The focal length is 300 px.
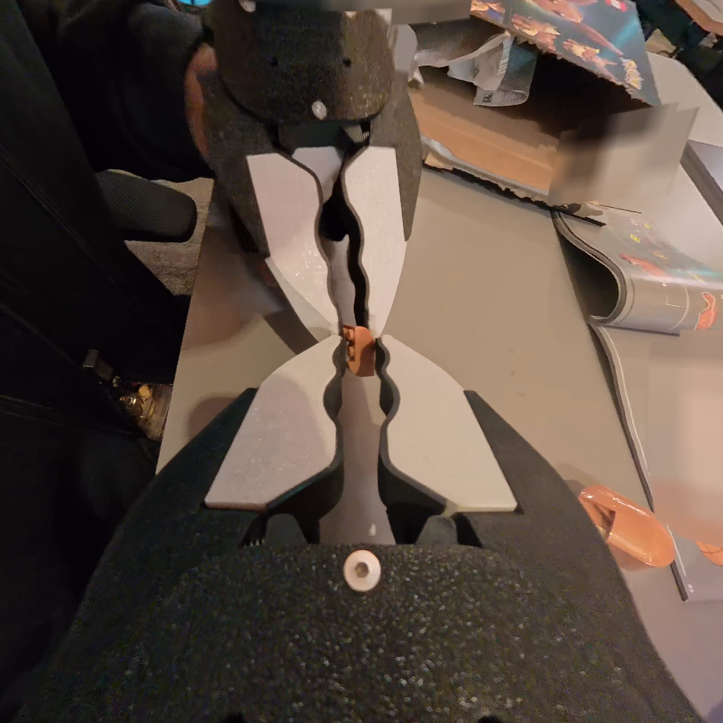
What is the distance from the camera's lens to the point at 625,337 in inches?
9.83

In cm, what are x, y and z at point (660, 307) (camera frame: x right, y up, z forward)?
(23.0, 4.2, 23.4)

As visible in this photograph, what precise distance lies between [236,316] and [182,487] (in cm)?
15.1

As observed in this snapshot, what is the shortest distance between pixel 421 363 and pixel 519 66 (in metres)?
0.459

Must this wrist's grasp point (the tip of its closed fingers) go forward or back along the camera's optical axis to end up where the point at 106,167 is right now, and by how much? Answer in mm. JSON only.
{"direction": "forward", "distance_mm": 116}

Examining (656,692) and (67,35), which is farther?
(67,35)

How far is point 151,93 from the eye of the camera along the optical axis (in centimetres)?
20.3

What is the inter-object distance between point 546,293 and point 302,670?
0.296 metres

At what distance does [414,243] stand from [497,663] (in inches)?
10.13

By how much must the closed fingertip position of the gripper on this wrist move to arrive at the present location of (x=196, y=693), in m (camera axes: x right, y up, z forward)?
(-0.020, -0.051, -0.106)

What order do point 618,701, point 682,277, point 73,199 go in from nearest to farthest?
point 618,701
point 73,199
point 682,277

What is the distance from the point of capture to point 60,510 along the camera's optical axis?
12.9 cm

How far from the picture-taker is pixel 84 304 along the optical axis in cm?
14.4

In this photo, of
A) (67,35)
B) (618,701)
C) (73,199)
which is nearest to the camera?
(618,701)

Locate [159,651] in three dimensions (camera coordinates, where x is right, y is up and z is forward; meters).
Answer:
(-0.027, -0.039, 0.041)

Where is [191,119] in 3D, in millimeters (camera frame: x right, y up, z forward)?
(-101, 143, 180)

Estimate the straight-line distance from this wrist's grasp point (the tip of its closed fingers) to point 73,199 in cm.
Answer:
15.5

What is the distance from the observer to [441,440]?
78mm

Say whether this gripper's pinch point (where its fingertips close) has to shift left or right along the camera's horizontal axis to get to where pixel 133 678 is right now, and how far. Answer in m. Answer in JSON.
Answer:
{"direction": "left", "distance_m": 0.029}

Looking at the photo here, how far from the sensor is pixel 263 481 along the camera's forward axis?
2.65 inches

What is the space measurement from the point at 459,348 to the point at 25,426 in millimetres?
229

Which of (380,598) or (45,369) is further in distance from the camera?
(45,369)

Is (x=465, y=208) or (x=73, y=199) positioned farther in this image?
(x=465, y=208)

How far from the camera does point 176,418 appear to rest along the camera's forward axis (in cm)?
16.7

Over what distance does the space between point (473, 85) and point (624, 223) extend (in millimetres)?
248

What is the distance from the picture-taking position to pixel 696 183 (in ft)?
1.307

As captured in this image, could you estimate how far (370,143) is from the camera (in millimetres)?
136
